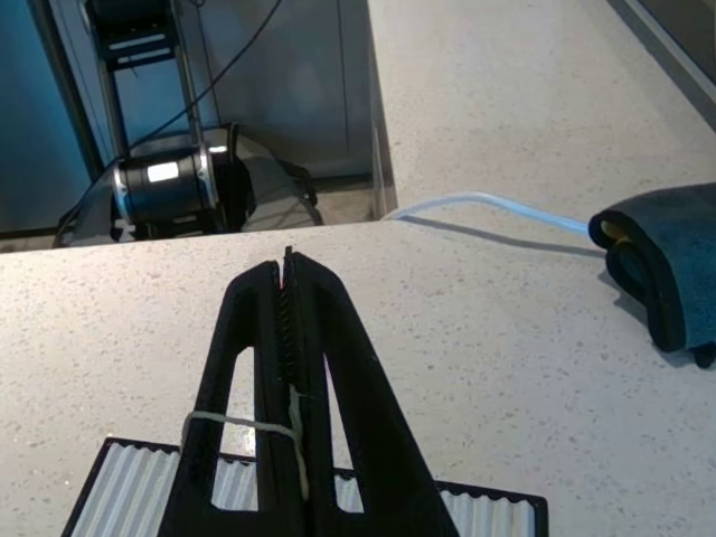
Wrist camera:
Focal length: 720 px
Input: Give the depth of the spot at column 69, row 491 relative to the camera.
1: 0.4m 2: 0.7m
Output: 1
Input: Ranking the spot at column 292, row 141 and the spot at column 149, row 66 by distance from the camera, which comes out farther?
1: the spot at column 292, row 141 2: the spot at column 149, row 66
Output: 1
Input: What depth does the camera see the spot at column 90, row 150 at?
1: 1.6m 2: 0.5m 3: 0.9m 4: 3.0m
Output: 1
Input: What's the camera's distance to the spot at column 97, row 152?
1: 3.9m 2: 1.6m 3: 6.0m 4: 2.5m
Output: 2
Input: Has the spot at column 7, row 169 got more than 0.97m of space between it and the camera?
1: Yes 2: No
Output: 1
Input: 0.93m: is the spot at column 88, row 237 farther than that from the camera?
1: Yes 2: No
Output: 1
